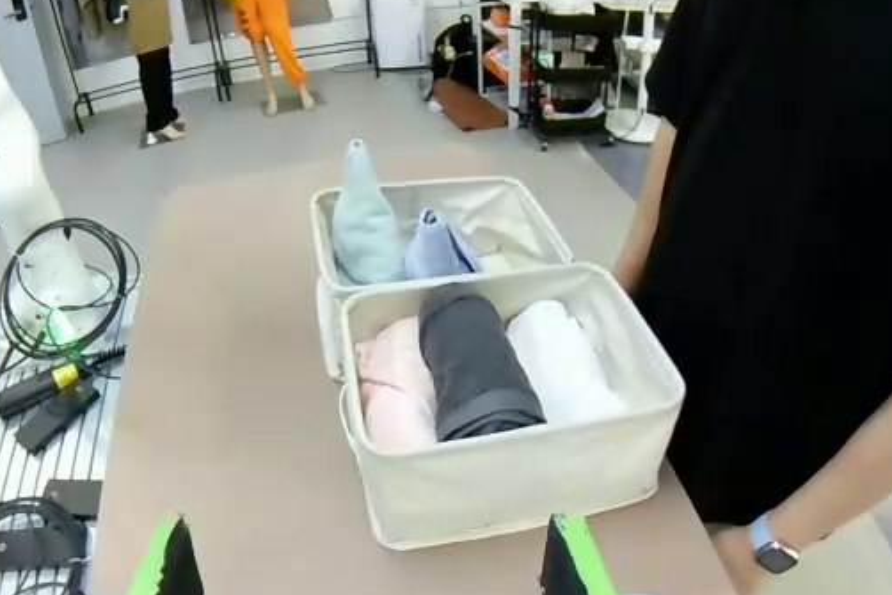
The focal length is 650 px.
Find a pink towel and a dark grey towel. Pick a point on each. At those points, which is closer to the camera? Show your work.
Pink towel: pixel (398, 391), depth ≈ 61.0 cm
Dark grey towel: pixel (485, 395), depth ≈ 52.2 cm
Depths: 52.2 < 61.0
Closer: dark grey towel
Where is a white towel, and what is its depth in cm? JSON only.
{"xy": [557, 354], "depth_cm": 63.5}
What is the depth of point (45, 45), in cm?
347.0
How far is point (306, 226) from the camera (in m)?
1.009
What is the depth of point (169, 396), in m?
0.752
